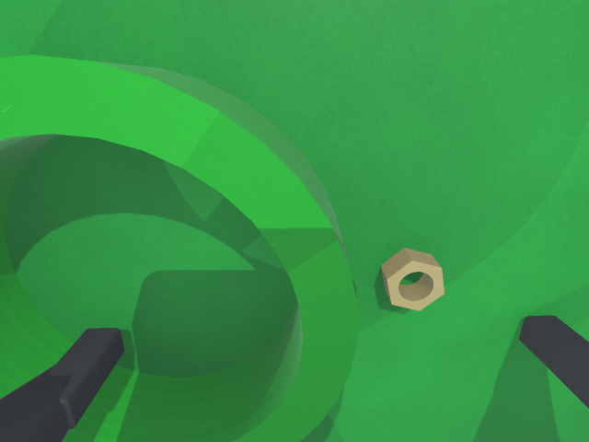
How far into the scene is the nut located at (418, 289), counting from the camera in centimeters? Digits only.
8.3
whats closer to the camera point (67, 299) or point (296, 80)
point (296, 80)
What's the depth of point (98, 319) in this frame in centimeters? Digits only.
9.2
